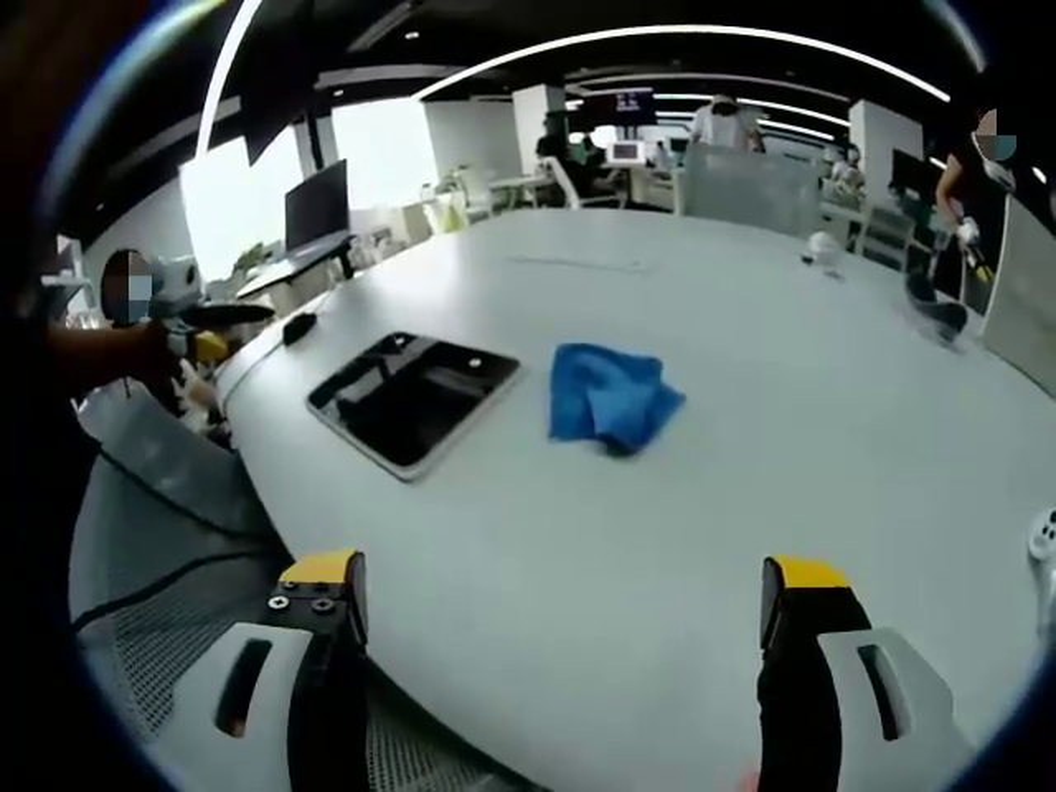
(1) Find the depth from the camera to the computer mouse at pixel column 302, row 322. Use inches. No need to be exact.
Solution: 21 inches
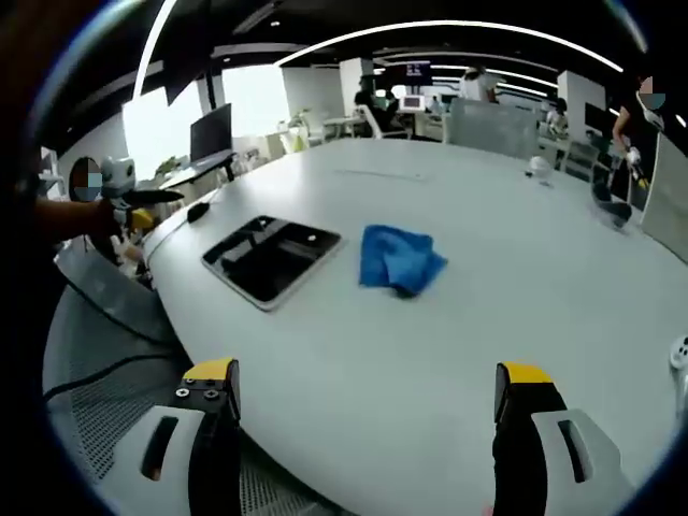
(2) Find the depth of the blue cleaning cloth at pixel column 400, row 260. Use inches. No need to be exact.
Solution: 10 inches
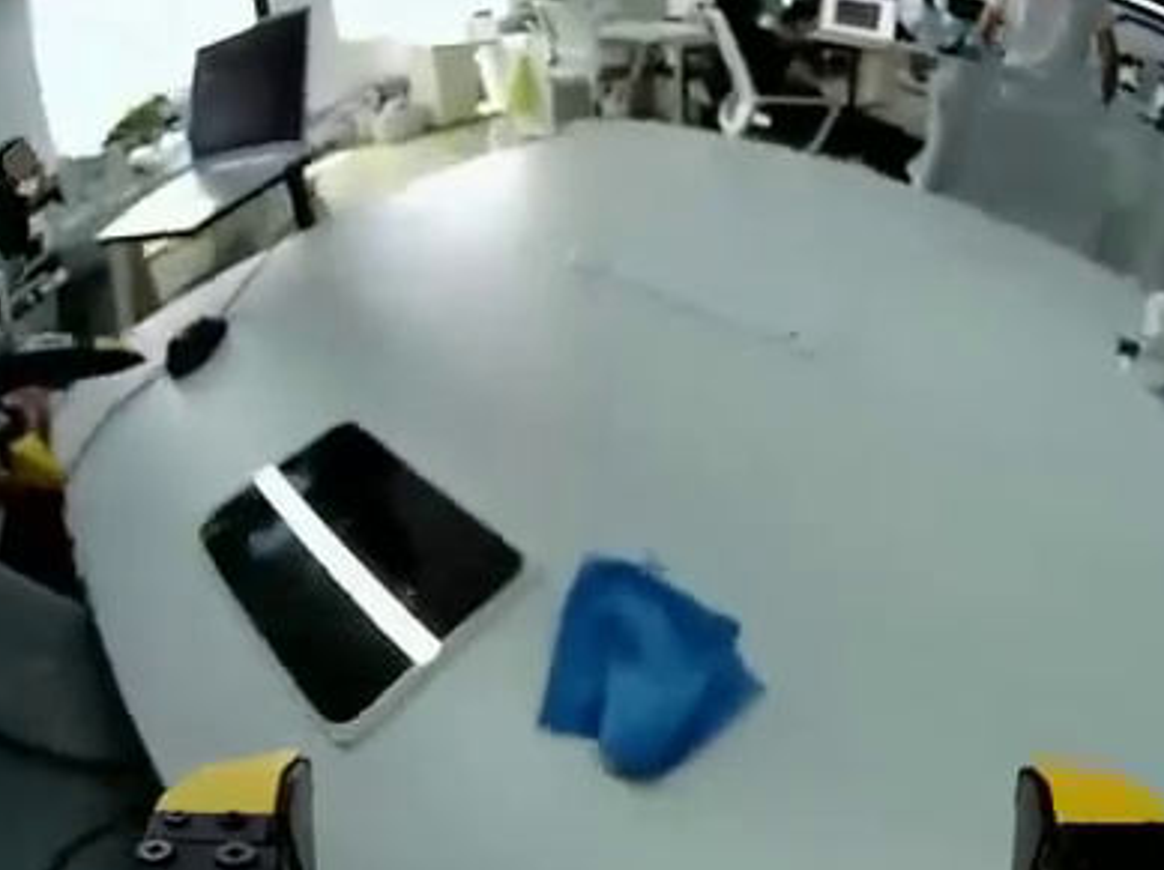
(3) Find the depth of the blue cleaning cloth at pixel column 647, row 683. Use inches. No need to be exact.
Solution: 12 inches
